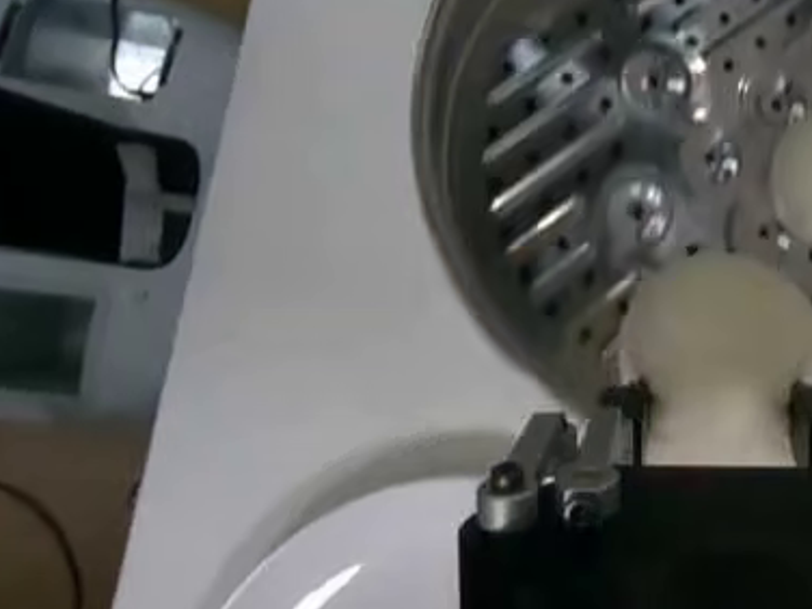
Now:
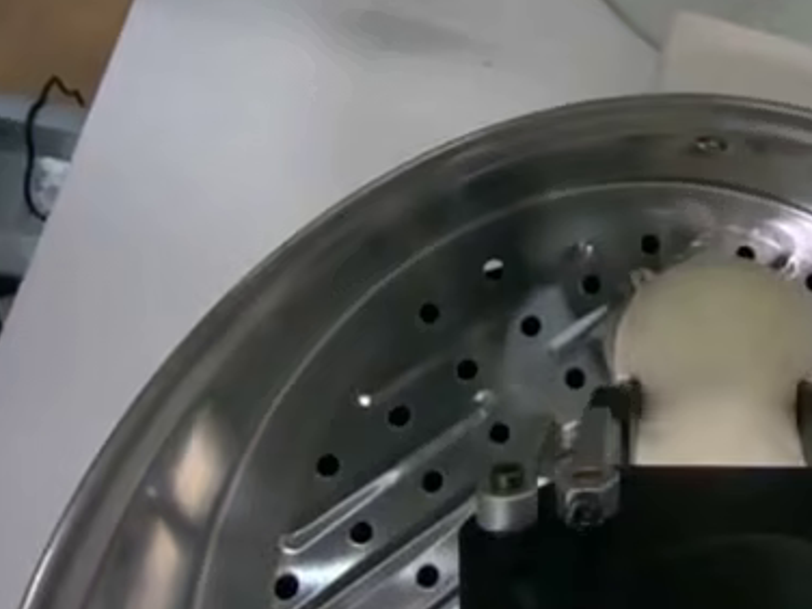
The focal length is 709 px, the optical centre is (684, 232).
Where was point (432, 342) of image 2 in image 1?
out of view
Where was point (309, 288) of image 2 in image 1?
out of view
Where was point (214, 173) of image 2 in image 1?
out of view
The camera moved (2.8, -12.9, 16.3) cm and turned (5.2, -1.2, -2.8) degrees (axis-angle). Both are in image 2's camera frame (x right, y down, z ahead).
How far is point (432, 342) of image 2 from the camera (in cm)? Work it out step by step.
Match in image 1: out of view, so can't triangulate
Depth ≈ 22.8 cm
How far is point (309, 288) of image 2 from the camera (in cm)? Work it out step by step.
Match in image 1: out of view, so can't triangulate
Depth ≈ 17.1 cm
